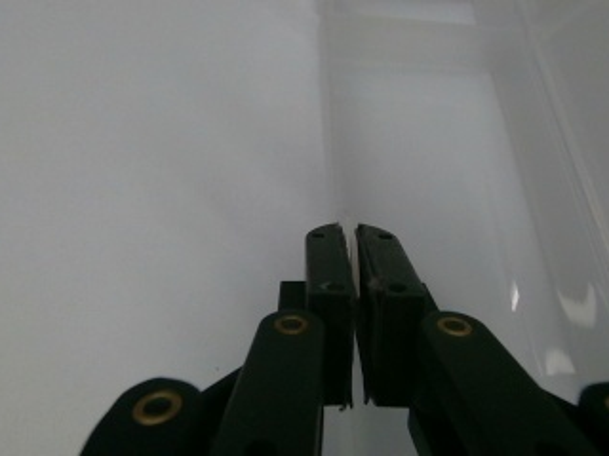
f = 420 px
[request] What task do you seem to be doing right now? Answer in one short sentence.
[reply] My gripper is closed over the edge of a clear container, but the exact task isn't clear.
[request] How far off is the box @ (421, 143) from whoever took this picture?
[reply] Around 16.1cm.
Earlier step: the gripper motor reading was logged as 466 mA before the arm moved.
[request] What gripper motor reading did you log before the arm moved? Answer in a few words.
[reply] 466 mA
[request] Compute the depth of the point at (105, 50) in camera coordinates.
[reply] Around 16.9cm.
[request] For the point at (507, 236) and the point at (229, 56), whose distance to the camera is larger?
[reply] The point at (229, 56).
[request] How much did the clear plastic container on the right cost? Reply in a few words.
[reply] I can't tell from the photo.
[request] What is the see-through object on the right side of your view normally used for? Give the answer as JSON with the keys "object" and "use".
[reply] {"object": "clear plastic container", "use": "holding or storing items"}
